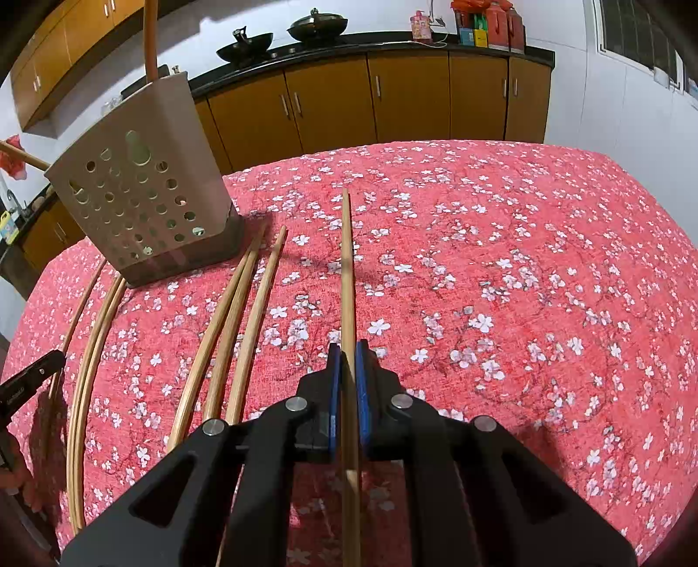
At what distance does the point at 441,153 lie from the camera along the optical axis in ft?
0.884

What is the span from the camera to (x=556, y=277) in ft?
0.456

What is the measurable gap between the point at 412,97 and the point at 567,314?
4.366ft

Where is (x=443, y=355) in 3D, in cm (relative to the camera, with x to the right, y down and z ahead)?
(4.6, 3.5, 12.2)

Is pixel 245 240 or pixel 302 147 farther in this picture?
pixel 302 147

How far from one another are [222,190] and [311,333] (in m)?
0.136

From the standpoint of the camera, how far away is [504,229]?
17.6 centimetres

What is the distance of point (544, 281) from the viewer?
0.139m

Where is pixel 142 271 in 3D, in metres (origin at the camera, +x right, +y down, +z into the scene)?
(-0.180, -0.011, 0.184)

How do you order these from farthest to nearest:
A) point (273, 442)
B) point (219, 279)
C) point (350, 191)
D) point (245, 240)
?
point (350, 191)
point (245, 240)
point (219, 279)
point (273, 442)

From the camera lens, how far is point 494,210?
0.191m

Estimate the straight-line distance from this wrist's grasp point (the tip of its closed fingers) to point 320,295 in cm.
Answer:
4.5

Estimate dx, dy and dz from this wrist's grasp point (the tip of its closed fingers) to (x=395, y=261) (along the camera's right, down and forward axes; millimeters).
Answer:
(29, -51, 39)

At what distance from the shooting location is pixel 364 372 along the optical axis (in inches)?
3.78

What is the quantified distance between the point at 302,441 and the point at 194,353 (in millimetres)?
111

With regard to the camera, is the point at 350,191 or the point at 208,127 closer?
the point at 350,191

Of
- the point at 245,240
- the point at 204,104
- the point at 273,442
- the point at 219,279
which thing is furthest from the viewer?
the point at 204,104

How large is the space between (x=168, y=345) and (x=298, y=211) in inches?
5.80

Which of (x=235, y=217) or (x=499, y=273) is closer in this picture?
(x=499, y=273)

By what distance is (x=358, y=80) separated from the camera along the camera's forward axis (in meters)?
0.975

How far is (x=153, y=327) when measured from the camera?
158mm

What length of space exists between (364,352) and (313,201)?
0.520 feet

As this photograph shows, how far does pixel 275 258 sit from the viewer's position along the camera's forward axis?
0.183 metres

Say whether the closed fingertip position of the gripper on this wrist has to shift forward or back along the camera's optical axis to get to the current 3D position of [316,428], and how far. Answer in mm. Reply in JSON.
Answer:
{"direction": "back", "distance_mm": 59}

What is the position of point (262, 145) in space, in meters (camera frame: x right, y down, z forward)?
(-0.421, -0.674, 1.151)

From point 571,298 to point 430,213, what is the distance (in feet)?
0.400

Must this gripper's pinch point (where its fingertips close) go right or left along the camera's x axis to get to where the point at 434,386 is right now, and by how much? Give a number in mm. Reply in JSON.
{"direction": "right", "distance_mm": 38}
